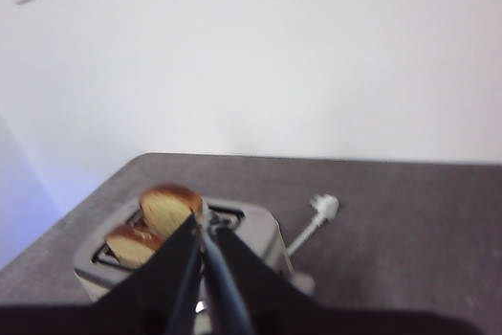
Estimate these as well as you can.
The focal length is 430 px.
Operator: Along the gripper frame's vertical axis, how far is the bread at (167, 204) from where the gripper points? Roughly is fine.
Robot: down: 19 cm
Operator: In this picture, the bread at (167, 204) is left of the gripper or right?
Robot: left
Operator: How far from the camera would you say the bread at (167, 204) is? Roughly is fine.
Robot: 52 cm
